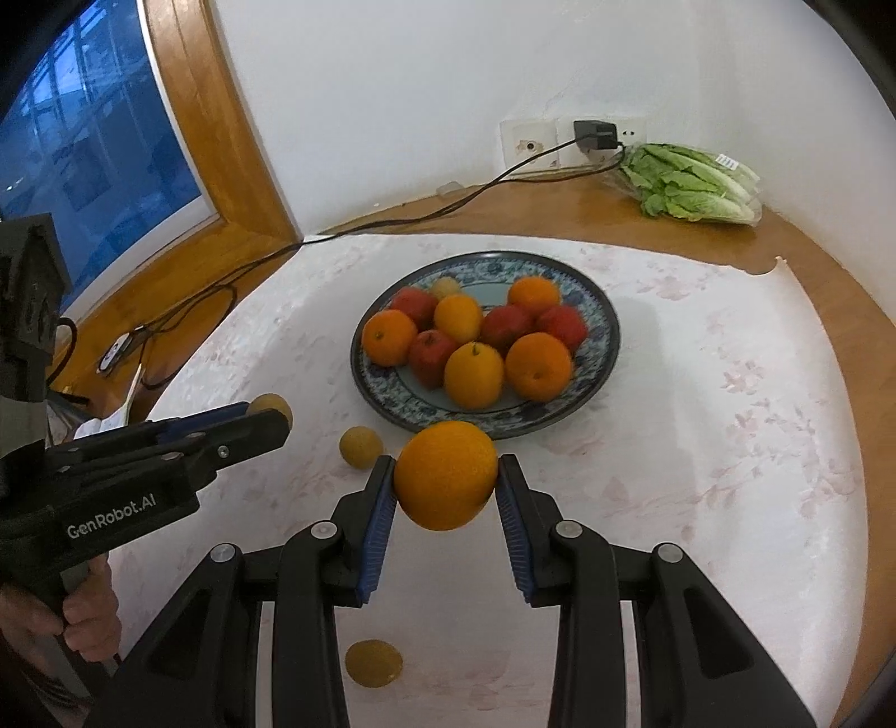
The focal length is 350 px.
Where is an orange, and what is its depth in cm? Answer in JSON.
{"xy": [446, 471], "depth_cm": 10.4}
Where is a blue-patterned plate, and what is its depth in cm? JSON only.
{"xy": [393, 392], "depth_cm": 20.6}
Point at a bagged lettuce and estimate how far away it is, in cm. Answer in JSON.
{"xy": [686, 183], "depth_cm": 29.4}
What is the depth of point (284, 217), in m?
0.423
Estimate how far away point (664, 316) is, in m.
0.214
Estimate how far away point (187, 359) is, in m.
0.320
